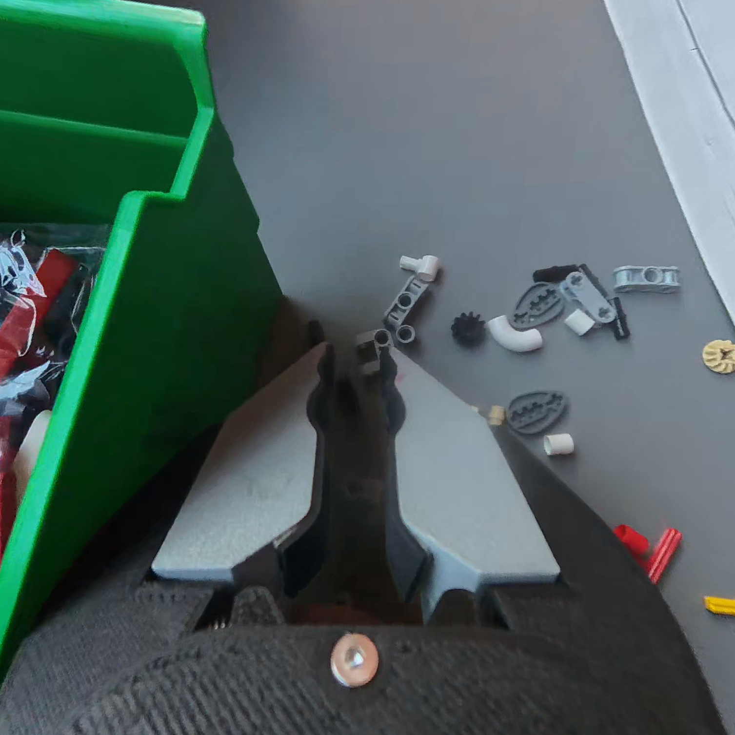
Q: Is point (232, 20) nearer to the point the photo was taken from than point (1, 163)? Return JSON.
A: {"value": false}
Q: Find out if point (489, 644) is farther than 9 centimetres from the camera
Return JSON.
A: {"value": false}
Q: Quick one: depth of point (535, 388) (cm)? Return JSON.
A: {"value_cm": 15.5}
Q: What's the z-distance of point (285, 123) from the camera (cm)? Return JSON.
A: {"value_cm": 19.0}
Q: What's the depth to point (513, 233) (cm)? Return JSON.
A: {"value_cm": 17.0}
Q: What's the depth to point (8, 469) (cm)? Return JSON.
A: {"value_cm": 11.7}
